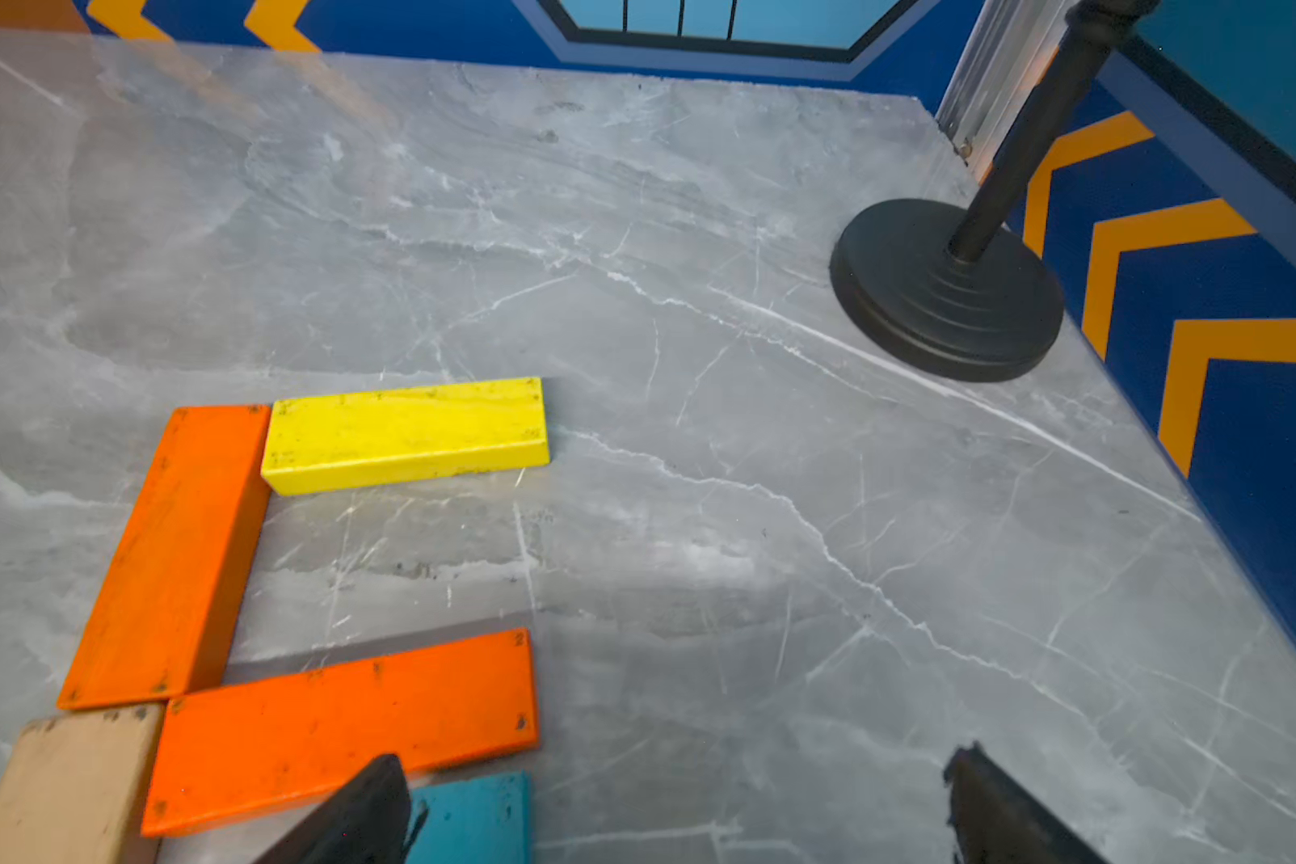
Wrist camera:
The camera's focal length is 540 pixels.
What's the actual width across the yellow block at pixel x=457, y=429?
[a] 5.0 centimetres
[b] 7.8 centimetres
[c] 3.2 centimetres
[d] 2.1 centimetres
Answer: [c] 3.2 centimetres
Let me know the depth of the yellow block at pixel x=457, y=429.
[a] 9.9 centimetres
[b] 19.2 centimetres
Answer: [b] 19.2 centimetres
